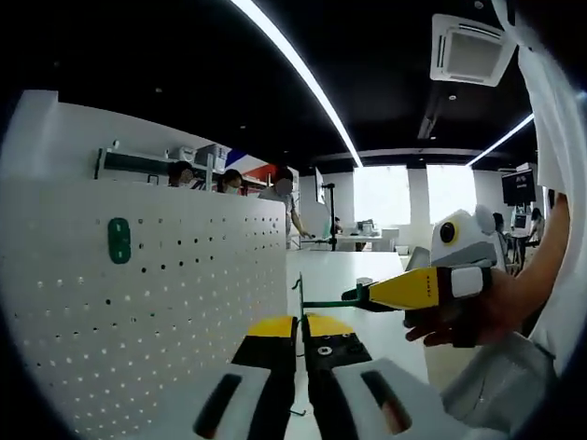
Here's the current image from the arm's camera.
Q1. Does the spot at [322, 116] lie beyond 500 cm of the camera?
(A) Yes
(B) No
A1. B

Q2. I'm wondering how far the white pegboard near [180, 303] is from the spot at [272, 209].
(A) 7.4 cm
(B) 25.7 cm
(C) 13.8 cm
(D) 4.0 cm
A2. B

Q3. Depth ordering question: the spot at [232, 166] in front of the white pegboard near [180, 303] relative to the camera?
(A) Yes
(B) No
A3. B

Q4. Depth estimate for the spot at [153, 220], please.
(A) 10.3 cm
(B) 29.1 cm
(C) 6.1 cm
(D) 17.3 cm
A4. D

